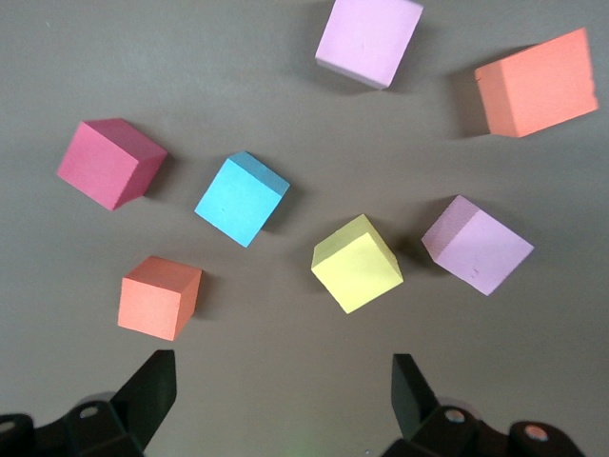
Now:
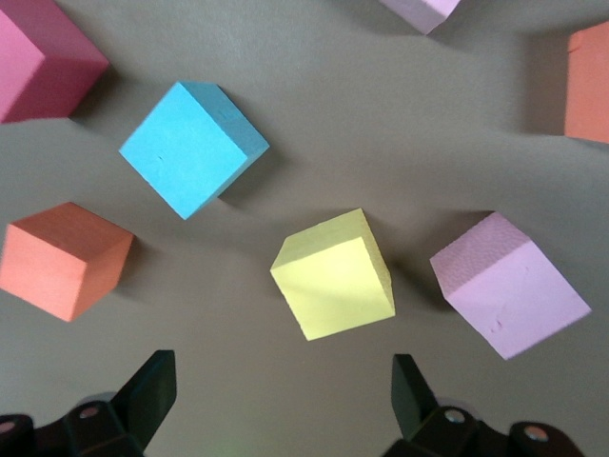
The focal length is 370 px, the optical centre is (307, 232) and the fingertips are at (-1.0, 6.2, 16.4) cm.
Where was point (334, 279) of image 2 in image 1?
[356, 265]
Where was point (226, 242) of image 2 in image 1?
[272, 259]
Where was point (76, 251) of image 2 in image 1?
[171, 287]
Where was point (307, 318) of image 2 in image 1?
[343, 297]
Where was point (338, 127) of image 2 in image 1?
[335, 161]
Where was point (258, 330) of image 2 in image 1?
[308, 320]
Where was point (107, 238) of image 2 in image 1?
[185, 275]
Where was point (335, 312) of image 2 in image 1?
[362, 289]
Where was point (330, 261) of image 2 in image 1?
[350, 253]
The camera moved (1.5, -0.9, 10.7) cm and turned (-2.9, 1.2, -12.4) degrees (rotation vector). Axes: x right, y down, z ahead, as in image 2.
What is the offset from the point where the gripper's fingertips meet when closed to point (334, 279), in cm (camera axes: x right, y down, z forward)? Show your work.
In image 1: (356, 265)
Lens distortion: small
Without the rotation = (356, 265) rotated by (2.9, -1.2, 12.4) degrees = (342, 255)
Shift in y = 255 − 279 = -24 px
Pixels from centre = 255 − 232 = 23 px
Depth = (focal length × move down − pixels from centre × move ahead) / shift = (370 × (-0.9) − 23 × 10.7) / (-24) = (-333 − 246.1) / (-24) = -579.1 / (-24) = 24.1 cm
Right of the camera = (x − centre x) × depth / focal length = (334 − 307) × 24.1 / 370 = 1.8 cm
Down from the camera = (y − centre y) × depth / focal length = (279 − 232) × 24.1 / 370 = 3.1 cm
From the fingertips = (right, down, depth) − fingertips = (1.8, 3.1, 24.1) − (-1.0, 6.2, 16.4) = (2.8, -3.1, 7.7) cm
Would the fingertips close on that exact spot? no
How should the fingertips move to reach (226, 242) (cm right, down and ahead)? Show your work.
In image 1: (272, 259)
Lens distortion: small
Without the rotation = (272, 259) rotated by (2.9, -1.2, 12.4) degrees = (261, 231)
Shift in x = 261 − 226 = 35 px
Pixels from centre = 261 − 307 = -46 px
Depth = (focal length × move right − pixels from centre × move ahead) / shift = (370 × 1.5 − (-46) × 10.7) / 35 = (555 − (-492.2)) / 35 = 1047.2 / 35 = 29.9 cm
Right of the camera = (x − centre x) × depth / focal length = (226 − 307) × 29.9 / 370 = -6.5 cm
Down from the camera = (y − centre y) × depth / focal length = (242 − 232) × 29.9 / 370 = 0.8 cm
From the fingertips = (right, down, depth) − fingertips = (-6.5, 0.8, 29.9) − (-1.0, 6.2, 16.4) = (-5.5, -5.4, 13.5) cm
Would the fingertips close on that exact spot? no
